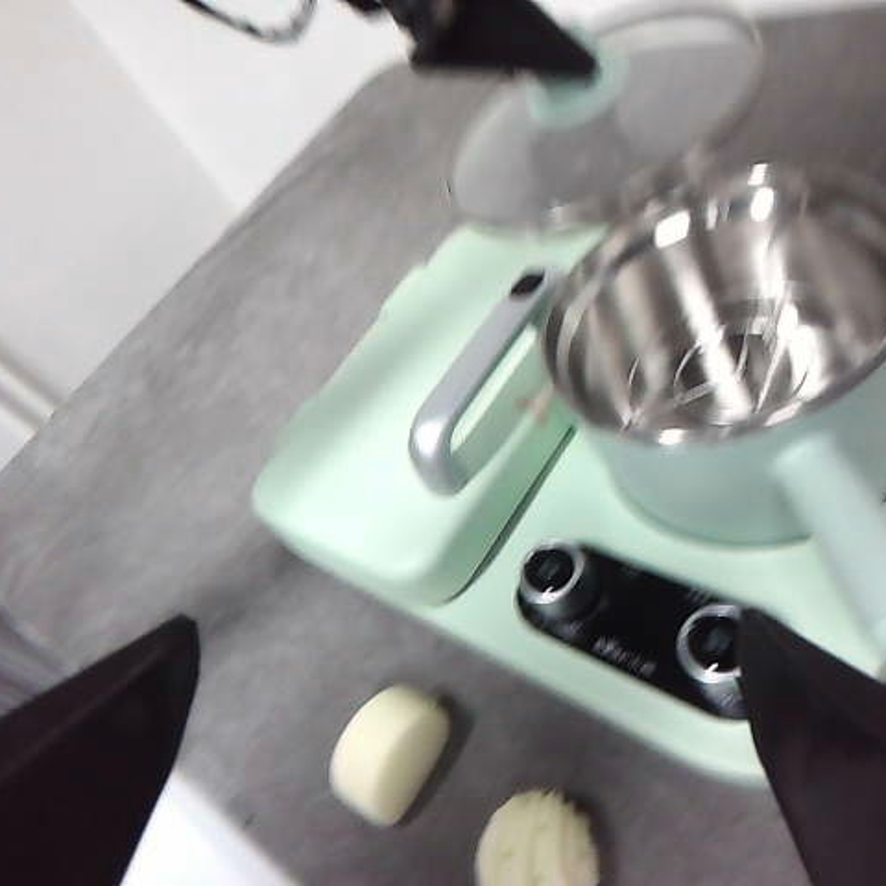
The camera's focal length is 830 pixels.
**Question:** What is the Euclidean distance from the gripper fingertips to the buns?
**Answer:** Approximately 0.314 meters

